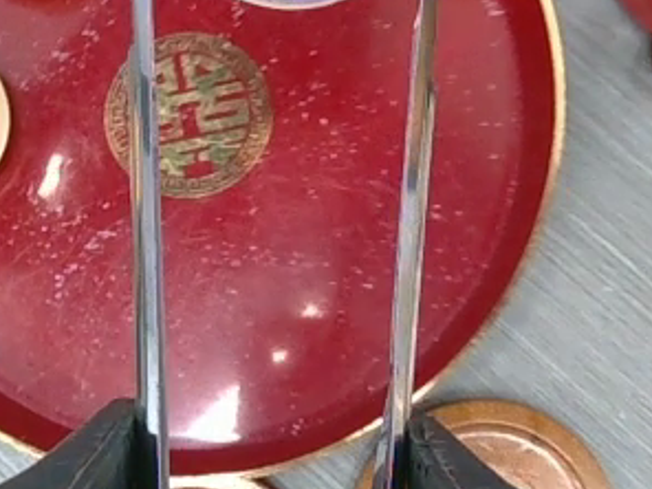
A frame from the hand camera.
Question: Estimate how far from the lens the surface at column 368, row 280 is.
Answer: Maybe 36 cm.

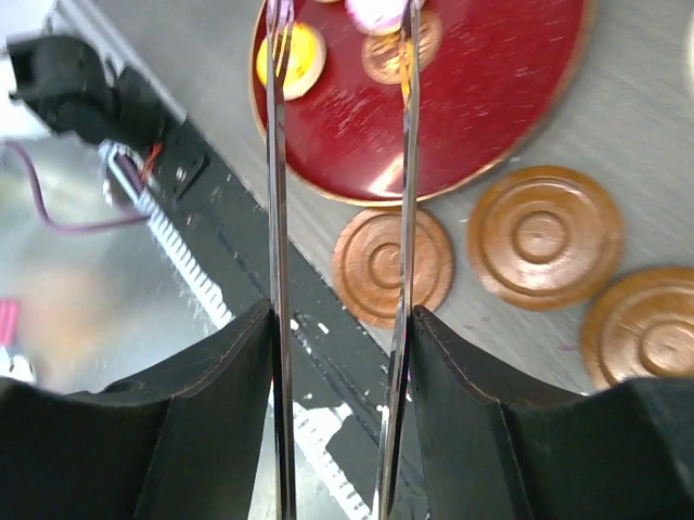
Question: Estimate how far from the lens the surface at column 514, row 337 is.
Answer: Maybe 33 cm.

